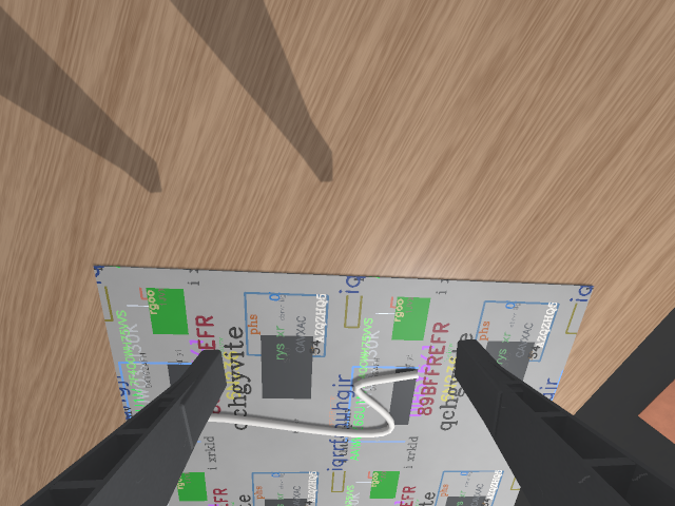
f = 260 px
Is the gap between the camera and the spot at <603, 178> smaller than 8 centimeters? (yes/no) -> No
